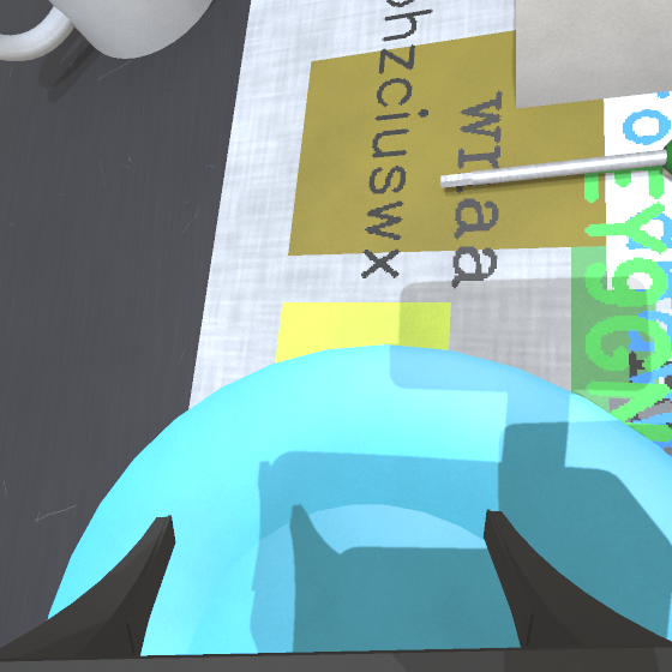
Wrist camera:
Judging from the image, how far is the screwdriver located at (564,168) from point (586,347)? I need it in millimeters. 53 mm
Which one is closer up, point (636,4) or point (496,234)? Point (636,4)
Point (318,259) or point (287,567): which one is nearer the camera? Point (287,567)
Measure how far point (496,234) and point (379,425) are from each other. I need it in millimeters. 71 mm
